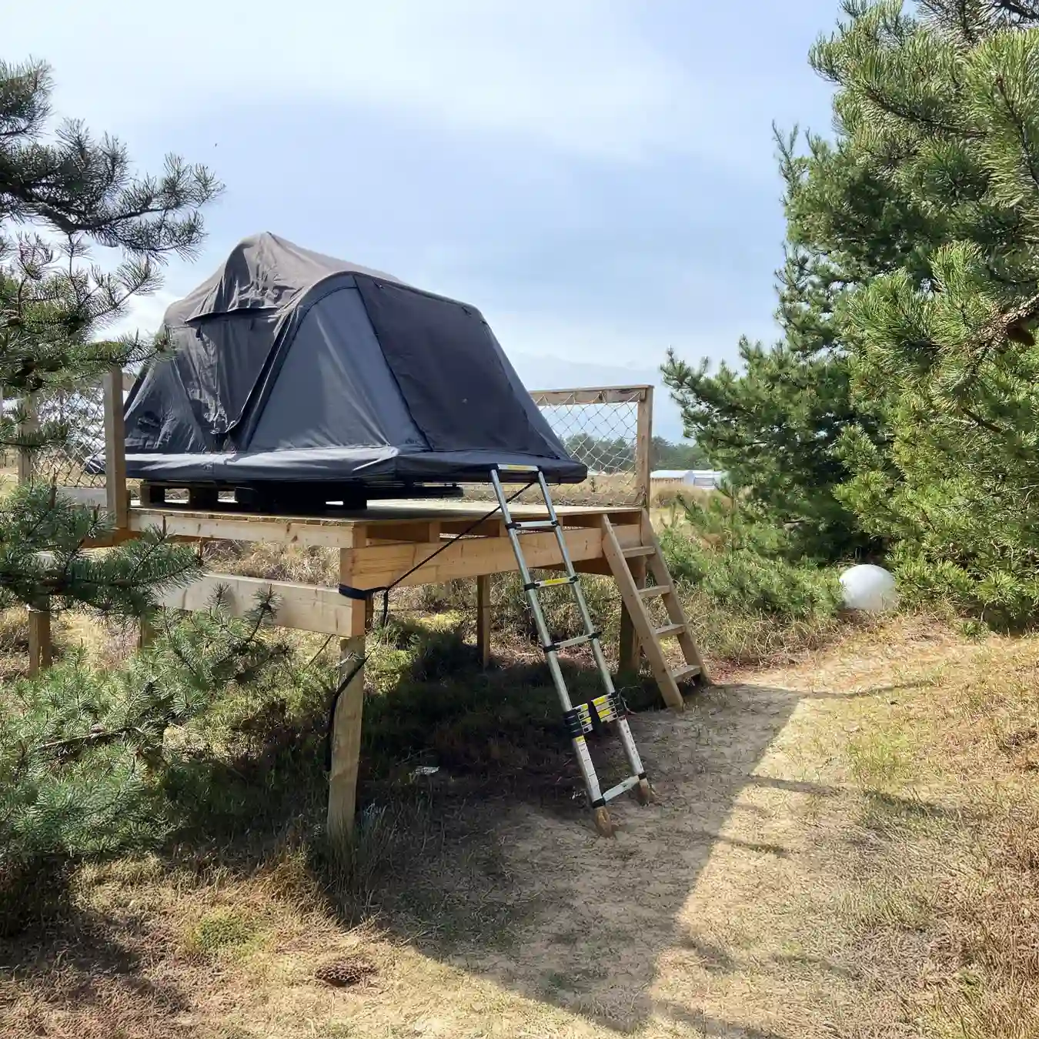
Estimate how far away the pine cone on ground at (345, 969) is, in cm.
294.3
